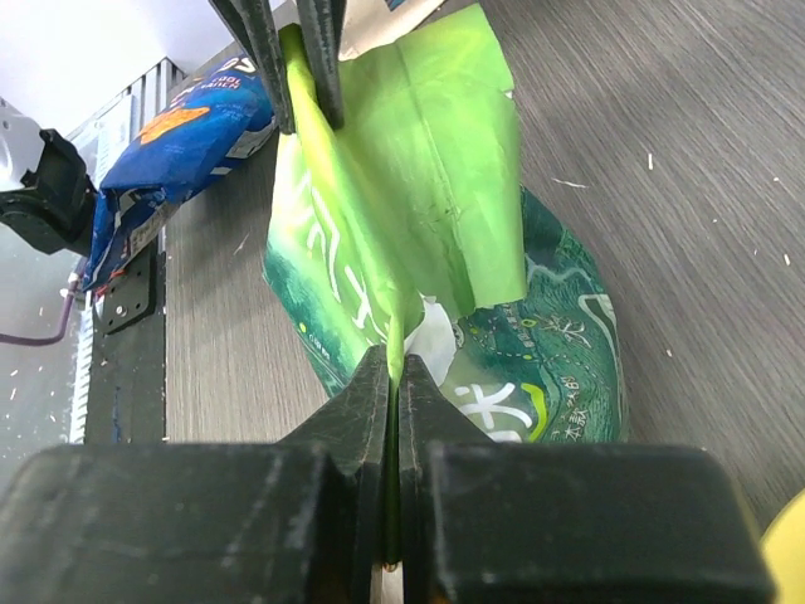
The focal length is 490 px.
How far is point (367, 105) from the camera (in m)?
0.194
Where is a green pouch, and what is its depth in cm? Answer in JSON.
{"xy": [411, 246], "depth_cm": 17.1}
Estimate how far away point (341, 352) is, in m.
0.192
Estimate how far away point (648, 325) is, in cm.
26.9
